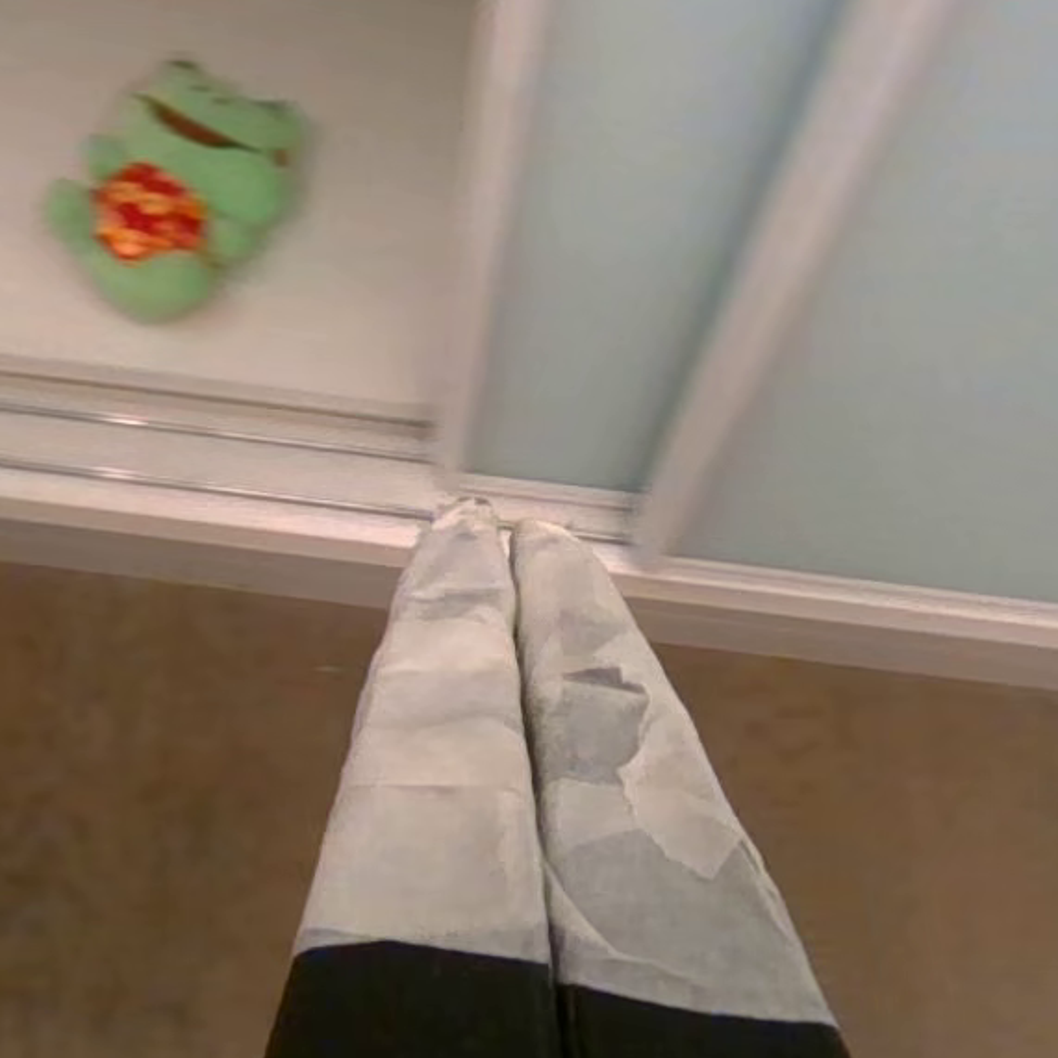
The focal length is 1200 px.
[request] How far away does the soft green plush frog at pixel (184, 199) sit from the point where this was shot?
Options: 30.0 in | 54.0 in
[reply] 30.0 in
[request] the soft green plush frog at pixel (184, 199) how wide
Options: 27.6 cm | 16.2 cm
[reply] 16.2 cm
